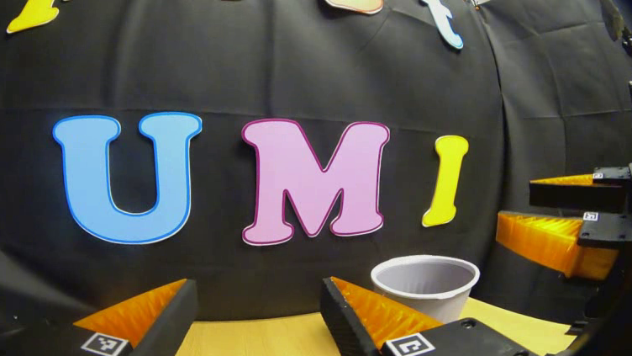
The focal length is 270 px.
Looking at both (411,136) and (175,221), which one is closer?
(175,221)

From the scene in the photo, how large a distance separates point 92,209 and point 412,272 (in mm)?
707

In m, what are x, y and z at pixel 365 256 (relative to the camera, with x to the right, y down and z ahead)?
(0.134, 0.230, 0.670)

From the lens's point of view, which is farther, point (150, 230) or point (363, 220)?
point (363, 220)

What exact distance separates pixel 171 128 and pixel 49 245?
0.446 metres

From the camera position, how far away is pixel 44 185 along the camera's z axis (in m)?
0.353

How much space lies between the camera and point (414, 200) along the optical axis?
27.41 inches

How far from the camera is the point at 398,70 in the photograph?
65.4 centimetres

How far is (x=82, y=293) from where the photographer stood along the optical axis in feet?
1.345

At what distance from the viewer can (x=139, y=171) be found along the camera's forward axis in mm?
442

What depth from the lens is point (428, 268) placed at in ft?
1.797

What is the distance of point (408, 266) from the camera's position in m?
0.556

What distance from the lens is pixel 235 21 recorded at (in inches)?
19.77

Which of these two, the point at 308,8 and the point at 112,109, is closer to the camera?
the point at 112,109

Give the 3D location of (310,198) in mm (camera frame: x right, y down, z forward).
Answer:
(-11, 50, 590)

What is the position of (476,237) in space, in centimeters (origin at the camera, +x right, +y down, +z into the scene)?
(56.4, 23.8, 79.3)

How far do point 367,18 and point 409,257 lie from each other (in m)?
0.699

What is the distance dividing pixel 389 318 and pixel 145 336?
0.332ft

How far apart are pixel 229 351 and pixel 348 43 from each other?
2.945 ft

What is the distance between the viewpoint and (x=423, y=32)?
67.7cm

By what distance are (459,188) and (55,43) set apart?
3.872ft
